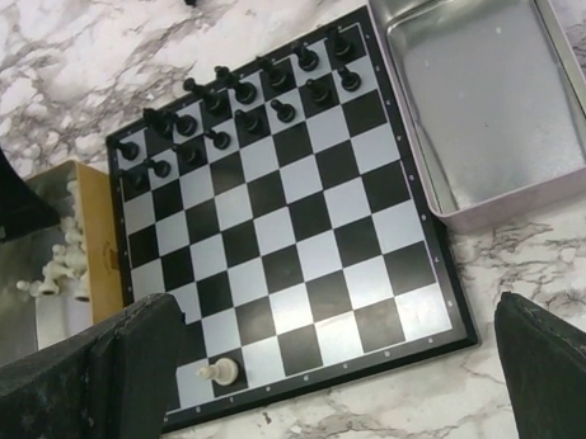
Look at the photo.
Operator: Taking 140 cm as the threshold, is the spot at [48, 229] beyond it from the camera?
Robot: No
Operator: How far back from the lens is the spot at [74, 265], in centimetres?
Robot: 52.8 cm from the camera.
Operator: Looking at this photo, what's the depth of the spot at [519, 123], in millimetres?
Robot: Around 376 mm.
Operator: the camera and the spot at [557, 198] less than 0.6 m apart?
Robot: Yes
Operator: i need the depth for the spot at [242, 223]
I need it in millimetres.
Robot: That's 449 mm.
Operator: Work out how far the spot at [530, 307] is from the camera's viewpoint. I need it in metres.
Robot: 0.120 m from the camera.
